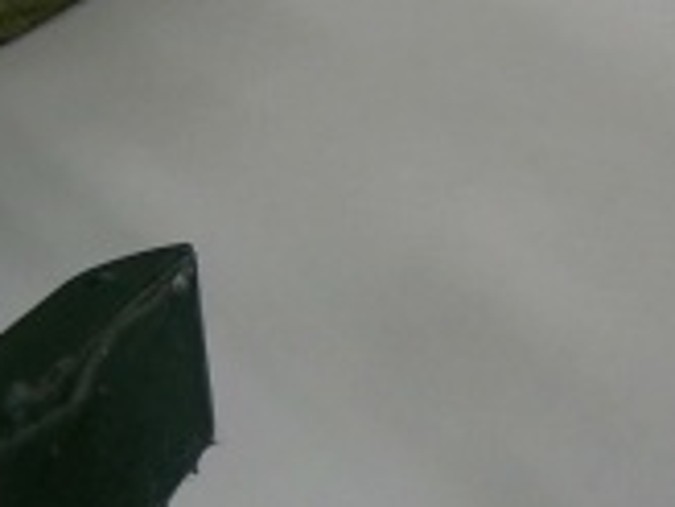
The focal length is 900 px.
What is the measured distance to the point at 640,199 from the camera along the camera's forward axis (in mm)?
219

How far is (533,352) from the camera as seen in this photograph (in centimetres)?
20.3

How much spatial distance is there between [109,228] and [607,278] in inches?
5.26

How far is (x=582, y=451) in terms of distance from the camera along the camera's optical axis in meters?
0.187

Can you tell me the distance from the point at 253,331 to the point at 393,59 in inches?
3.77

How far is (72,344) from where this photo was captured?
77 millimetres

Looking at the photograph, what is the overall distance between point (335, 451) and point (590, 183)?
93mm

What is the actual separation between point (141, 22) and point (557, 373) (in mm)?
183

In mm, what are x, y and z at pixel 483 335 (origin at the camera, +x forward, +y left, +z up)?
(209, -35, -19)

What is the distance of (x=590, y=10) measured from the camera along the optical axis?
0.262 meters

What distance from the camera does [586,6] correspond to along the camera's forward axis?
0.867 feet

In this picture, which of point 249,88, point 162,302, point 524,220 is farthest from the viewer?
point 249,88

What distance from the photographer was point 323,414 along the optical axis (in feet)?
0.684

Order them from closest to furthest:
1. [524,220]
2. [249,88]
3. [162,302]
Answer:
[162,302] → [524,220] → [249,88]

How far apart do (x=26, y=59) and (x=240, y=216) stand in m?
0.103

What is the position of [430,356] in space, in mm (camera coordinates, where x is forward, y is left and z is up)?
(209, -22, -24)

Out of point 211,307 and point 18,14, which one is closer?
point 211,307

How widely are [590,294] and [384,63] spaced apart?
10.2 cm

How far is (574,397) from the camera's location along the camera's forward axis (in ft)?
0.636

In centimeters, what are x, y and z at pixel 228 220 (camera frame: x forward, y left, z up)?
(24.8, 2.7, 0.9)

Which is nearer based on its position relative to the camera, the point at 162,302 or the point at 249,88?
the point at 162,302

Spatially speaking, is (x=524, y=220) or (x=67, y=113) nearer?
(x=524, y=220)

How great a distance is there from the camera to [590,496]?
7.11 inches
